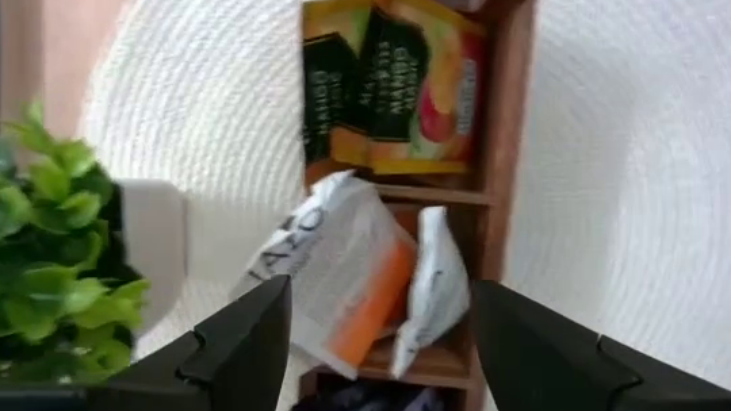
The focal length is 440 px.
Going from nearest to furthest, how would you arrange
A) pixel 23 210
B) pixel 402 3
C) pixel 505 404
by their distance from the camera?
1. pixel 505 404
2. pixel 23 210
3. pixel 402 3

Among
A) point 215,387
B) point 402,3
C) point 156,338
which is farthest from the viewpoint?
point 156,338

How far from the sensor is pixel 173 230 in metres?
0.206

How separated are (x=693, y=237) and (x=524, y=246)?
83mm

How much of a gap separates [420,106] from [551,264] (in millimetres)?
115

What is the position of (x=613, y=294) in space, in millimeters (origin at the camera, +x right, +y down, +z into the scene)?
(127, 46, 226)

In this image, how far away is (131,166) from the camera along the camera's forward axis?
0.738 feet

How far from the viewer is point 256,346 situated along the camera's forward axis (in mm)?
74

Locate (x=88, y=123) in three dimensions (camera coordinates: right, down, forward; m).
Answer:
(-0.144, -0.043, 0.223)

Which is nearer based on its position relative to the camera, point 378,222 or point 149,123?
point 378,222

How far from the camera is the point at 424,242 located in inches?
6.12

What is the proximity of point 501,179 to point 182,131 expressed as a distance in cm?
15.8

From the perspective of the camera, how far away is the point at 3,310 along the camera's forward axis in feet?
0.318

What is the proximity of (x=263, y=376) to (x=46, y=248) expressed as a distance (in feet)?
0.266

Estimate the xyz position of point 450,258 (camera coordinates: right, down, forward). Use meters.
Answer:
(0.030, 0.019, 0.156)

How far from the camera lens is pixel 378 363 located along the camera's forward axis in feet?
0.572

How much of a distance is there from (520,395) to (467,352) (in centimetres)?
10.7

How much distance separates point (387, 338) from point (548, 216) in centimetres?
10.6

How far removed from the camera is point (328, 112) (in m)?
0.153

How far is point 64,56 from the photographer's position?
0.727 ft

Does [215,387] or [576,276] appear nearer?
[215,387]

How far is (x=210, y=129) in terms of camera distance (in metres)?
0.222
